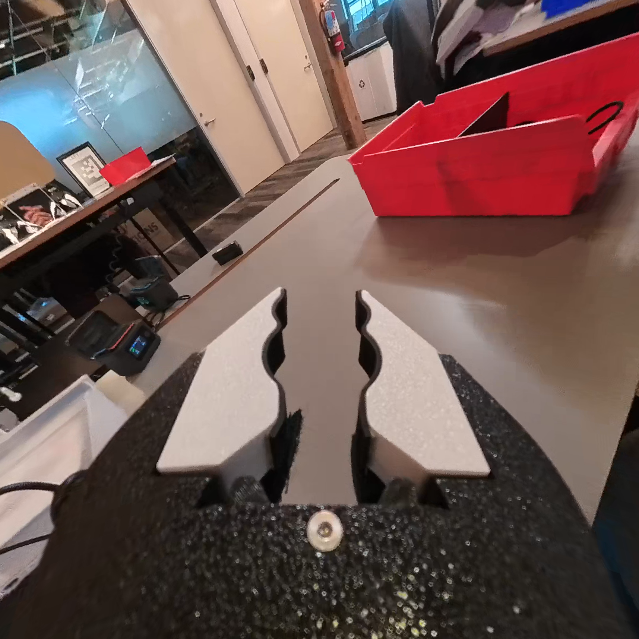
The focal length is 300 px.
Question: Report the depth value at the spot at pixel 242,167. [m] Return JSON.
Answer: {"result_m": 4.117}

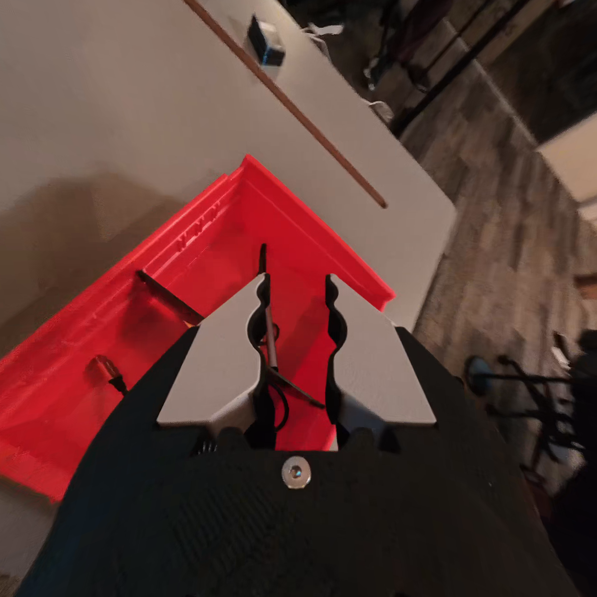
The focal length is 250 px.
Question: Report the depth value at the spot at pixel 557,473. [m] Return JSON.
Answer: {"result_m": 1.716}

